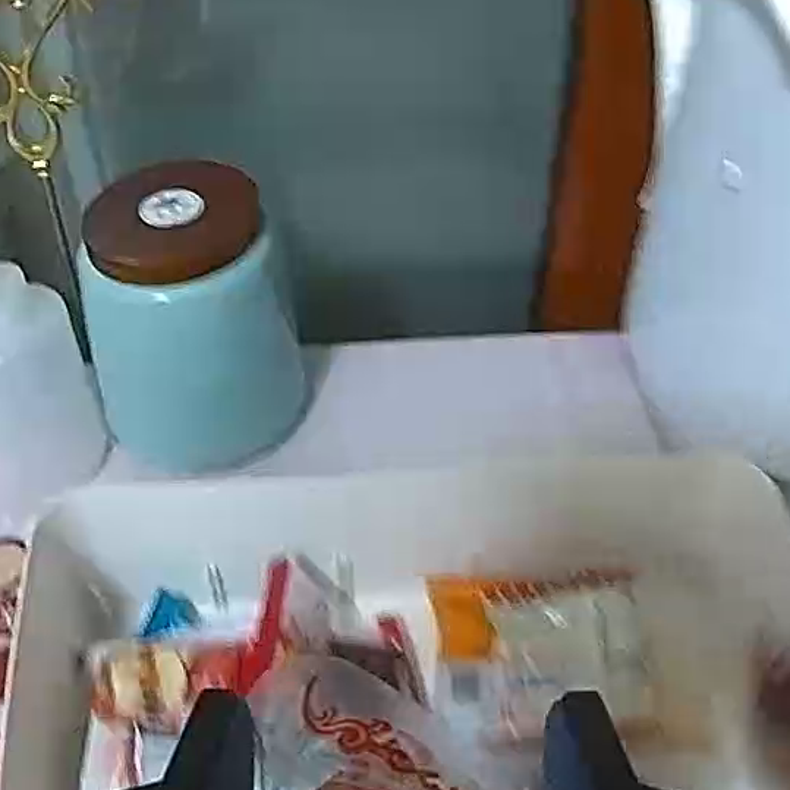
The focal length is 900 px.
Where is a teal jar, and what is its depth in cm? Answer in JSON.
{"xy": [183, 293], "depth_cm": 38.8}
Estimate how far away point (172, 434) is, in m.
0.454
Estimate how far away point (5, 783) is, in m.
0.285
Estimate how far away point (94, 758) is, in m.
0.331
